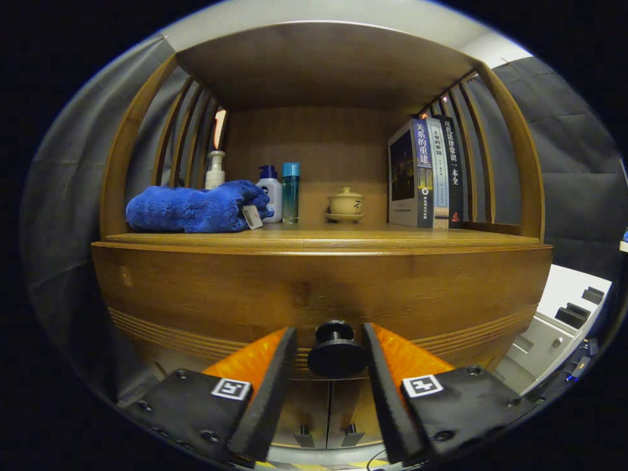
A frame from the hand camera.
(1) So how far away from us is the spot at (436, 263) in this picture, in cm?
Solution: 14.0 centimeters or so.
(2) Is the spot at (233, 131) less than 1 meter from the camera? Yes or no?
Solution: Yes.
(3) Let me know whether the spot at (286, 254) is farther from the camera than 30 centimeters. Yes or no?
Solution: No.
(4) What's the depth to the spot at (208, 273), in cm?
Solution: Its depth is about 14.3 centimeters.
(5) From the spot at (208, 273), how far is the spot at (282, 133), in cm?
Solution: About 47.7 centimeters.
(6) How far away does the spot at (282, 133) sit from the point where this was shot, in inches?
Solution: The depth is 19.2 inches.
